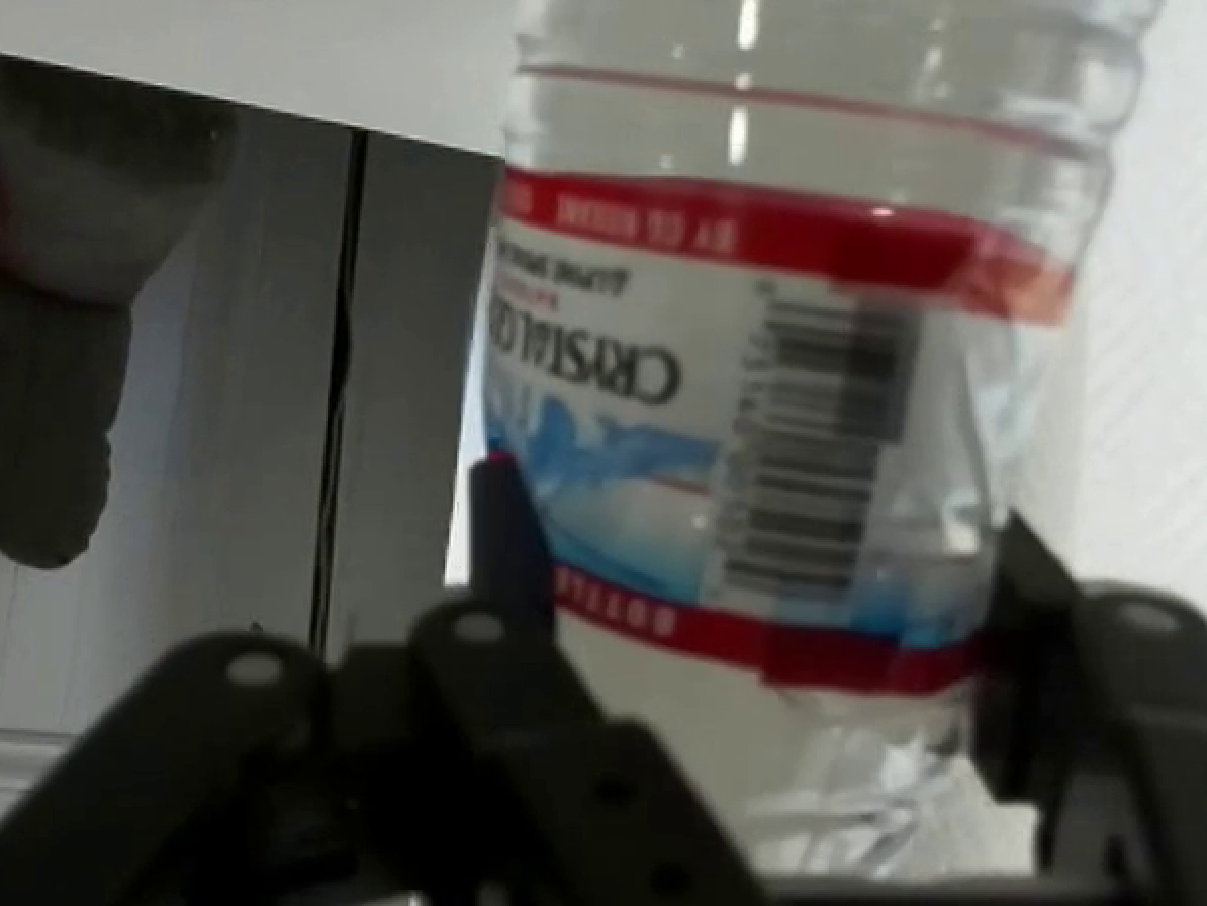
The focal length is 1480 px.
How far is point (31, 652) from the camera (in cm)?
180.2
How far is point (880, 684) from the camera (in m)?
0.133
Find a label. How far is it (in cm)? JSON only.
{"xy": [767, 348], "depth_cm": 12.6}
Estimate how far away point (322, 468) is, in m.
1.858
